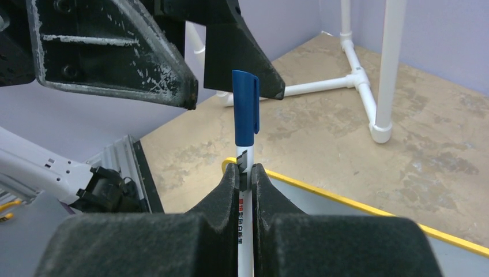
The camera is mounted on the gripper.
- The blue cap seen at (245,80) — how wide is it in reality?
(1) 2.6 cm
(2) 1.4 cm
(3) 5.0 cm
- (2) 1.4 cm
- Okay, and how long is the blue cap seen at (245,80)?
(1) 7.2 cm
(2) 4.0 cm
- (2) 4.0 cm
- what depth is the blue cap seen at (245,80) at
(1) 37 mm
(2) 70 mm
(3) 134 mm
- (3) 134 mm
